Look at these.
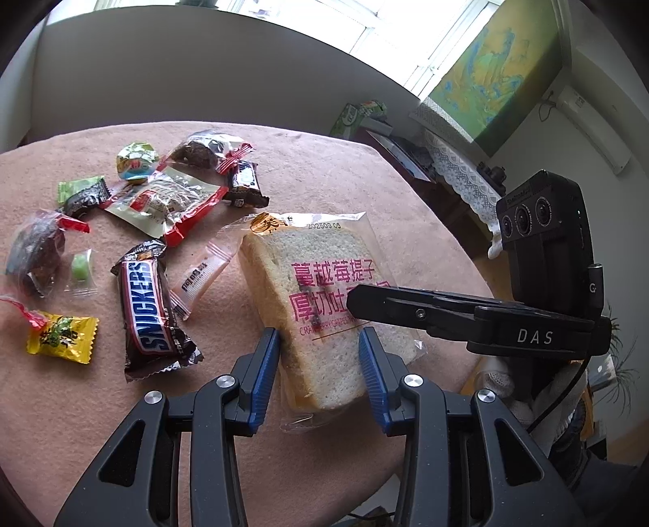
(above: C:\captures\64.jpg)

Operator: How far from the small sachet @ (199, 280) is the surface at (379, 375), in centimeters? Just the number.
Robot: 10.5
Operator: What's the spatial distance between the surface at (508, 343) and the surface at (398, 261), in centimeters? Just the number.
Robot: 18.7
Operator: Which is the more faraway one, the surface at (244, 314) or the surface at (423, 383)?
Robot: surface at (244, 314)
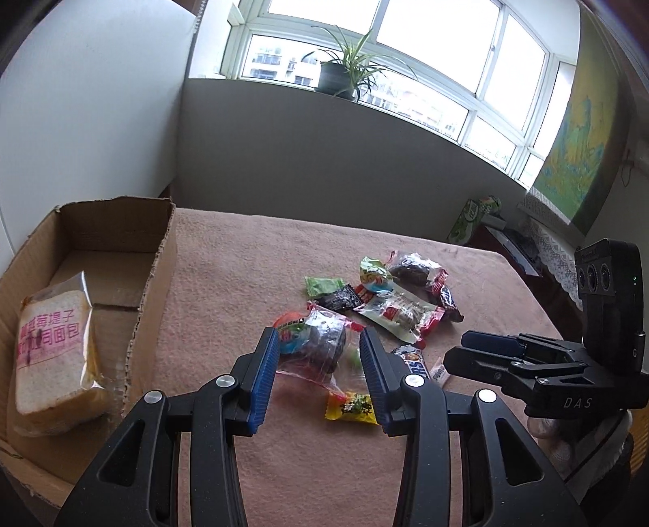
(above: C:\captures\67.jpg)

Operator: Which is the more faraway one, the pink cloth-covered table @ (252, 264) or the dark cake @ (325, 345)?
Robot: pink cloth-covered table
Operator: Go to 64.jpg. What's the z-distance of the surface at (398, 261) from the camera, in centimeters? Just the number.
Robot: 26.0
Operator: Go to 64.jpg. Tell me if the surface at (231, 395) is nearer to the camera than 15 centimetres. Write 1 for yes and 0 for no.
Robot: 1
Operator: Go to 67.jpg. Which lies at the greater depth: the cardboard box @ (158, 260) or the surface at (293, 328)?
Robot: surface at (293, 328)
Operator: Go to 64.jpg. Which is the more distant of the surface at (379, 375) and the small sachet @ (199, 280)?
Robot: small sachet @ (199, 280)
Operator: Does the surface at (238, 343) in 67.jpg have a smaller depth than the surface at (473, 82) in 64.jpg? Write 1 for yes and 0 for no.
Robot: 1
